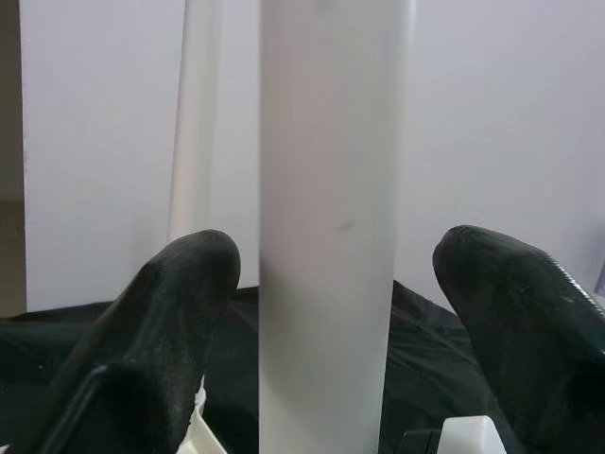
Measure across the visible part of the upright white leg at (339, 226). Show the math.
True size ≈ 3.4 cm
Opposite edges: (259, 226), (396, 227)
Size in pixels = √((396 - 259)² + (227 - 226)²) = 137 px
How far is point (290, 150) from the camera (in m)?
0.087
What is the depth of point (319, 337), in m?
0.091
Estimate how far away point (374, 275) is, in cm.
9.2
